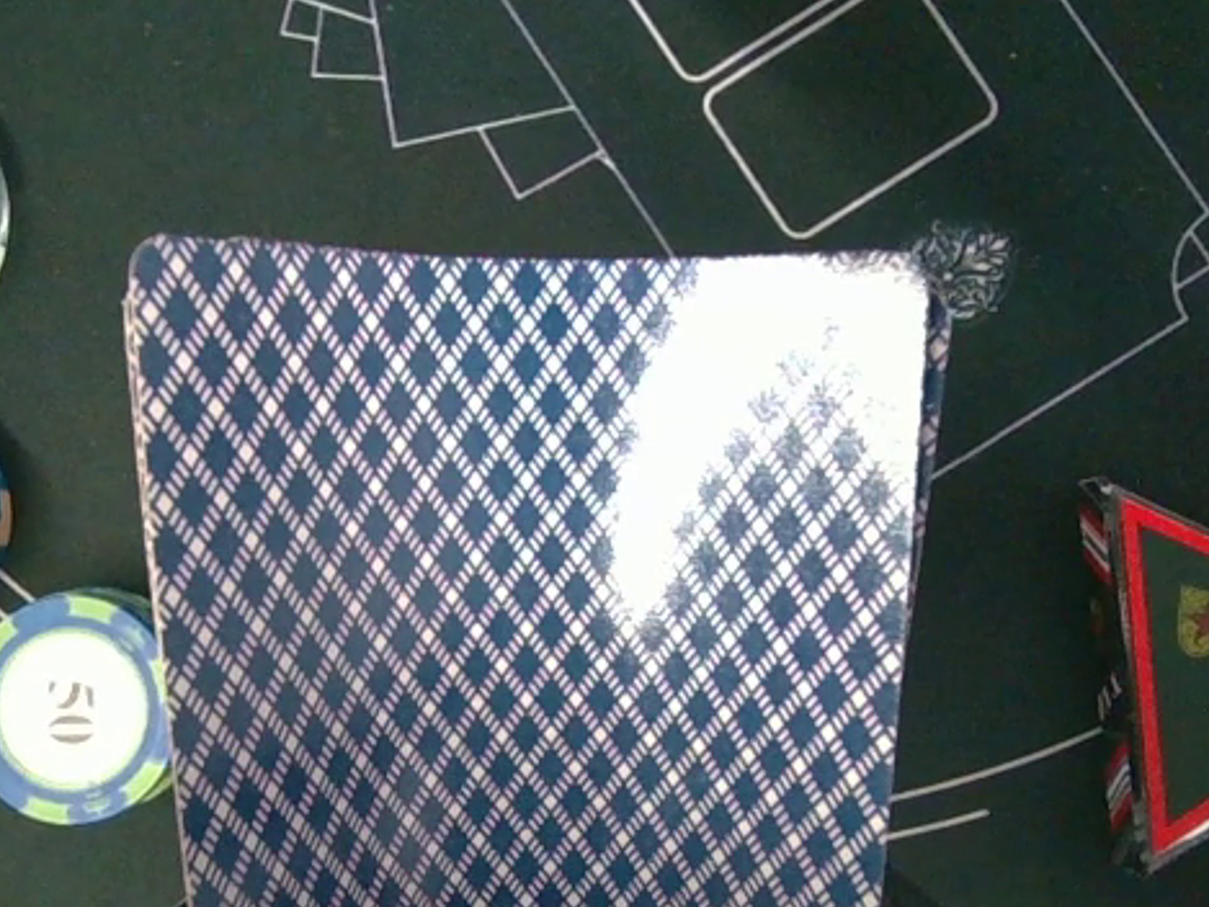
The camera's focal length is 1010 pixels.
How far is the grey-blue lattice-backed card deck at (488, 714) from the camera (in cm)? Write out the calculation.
Actual size: about 5.3 cm
Endpoints: (172, 706), (896, 726)
Apparent size = sqrt((896 - 172)^2 + (726 - 706)^2) = 724 px
Depth = focal length * actual size / apparent size = 1010 * 5.3 / 724 = 7.4 cm
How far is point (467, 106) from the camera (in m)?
0.190
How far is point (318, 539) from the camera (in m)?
0.073
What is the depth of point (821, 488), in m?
0.075
